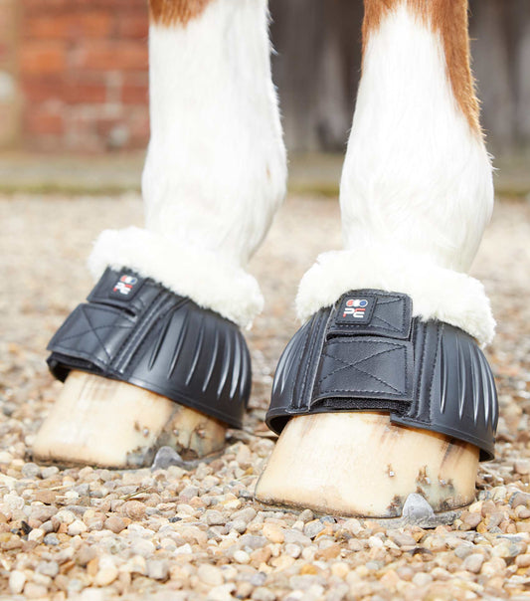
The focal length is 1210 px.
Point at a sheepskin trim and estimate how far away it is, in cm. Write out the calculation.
Location: (404, 280)
Endpoints: (308, 272), (489, 305)
Size in pixels = √((489 - 308)² + (305 - 272)²) = 184 px
Actual size ≈ 12.1 cm
Distance from the camera = focal length × actual size / size in pixels = 1210 × 12.1 / 184 = 79.6 cm
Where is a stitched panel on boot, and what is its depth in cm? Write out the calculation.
Location: (365, 369)
Endpoints: (318, 371), (412, 367)
Size in pixels = √((412 - 318)² + (371 - 367)²) = 94 px
Actual size ≈ 5.9 cm
Distance from the camera = focal length × actual size / size in pixels = 1210 × 5.9 / 94 = 75.9 cm
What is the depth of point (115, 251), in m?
0.90
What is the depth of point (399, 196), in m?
0.80
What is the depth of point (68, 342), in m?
0.88
